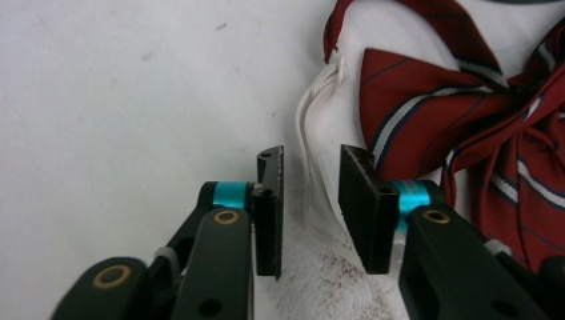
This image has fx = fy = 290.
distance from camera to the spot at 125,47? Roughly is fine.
approx. 12 centimetres
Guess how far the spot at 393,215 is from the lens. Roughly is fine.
approx. 7 centimetres
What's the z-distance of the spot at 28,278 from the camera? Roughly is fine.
approx. 11 centimetres
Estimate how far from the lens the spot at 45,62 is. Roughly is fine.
approx. 11 centimetres
